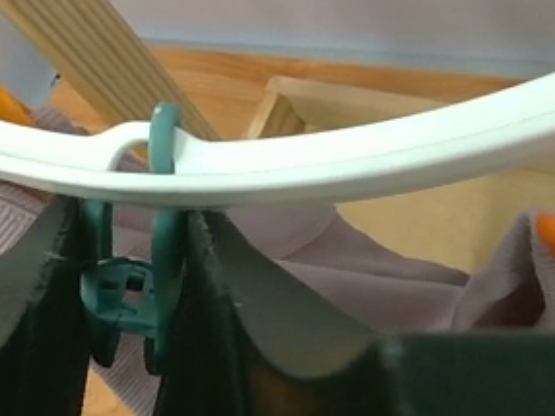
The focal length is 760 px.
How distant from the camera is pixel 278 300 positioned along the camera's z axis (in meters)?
0.10

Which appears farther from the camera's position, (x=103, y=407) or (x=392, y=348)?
(x=103, y=407)

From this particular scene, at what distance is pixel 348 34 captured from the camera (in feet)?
2.09

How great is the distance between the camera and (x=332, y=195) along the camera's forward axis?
0.13 meters

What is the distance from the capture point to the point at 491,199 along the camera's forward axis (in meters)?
0.54

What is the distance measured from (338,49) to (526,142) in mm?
550

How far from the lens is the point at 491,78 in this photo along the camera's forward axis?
590 mm

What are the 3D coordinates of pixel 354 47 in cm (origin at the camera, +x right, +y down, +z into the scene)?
(6.4, -13.7, 65.0)

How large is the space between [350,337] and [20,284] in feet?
0.14

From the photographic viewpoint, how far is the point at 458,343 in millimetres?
39

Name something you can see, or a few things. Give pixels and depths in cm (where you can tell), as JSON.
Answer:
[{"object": "teal clip", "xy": [121, 304], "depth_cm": 14.6}, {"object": "hanger", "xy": [344, 154]}]

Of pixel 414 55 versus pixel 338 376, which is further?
pixel 414 55

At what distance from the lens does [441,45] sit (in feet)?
1.99

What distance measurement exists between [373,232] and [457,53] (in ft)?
0.53

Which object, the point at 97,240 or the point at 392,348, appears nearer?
the point at 392,348

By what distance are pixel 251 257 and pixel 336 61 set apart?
1.842 feet

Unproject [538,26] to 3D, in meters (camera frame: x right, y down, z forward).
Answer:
(0.178, -0.127, 0.546)

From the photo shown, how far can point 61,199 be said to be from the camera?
13.5 centimetres
